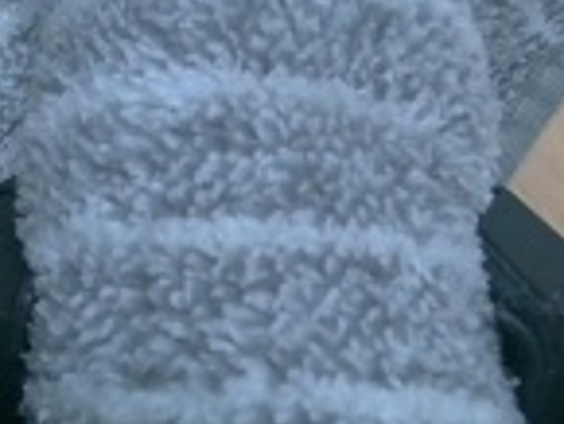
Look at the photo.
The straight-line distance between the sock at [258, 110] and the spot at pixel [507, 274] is 2.8cm.
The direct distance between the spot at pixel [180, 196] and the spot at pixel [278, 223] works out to 0.9cm.
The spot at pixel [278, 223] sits 7.2cm from the camera.
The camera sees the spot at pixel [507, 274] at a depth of 8.2cm.
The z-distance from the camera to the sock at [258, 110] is 7.6cm.
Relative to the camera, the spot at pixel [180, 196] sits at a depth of 7.3cm.
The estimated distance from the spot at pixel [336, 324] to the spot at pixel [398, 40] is 2.9cm.
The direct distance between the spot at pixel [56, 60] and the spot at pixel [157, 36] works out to 1.2cm.
